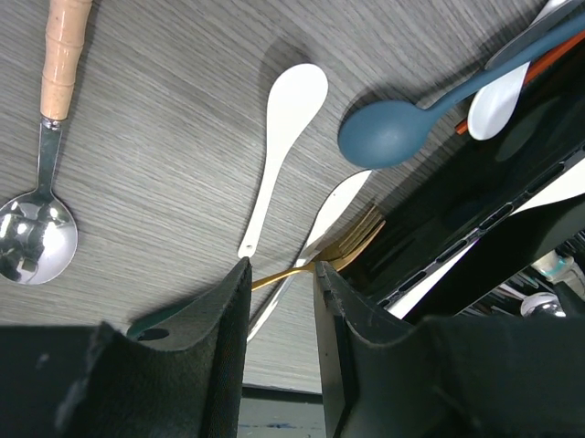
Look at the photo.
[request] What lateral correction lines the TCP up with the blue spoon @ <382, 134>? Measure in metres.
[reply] right: 0.047 m
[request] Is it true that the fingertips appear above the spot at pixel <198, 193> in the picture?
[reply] no
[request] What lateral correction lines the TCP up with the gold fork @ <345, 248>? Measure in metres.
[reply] right: 0.038 m
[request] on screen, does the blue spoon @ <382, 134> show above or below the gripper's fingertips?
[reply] above
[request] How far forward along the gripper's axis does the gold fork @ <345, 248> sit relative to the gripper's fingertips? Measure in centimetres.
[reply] 5.3 cm
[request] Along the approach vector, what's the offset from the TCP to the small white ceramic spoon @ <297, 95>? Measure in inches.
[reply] 2.3 in
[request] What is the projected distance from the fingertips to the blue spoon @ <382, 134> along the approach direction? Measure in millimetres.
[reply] 62 mm
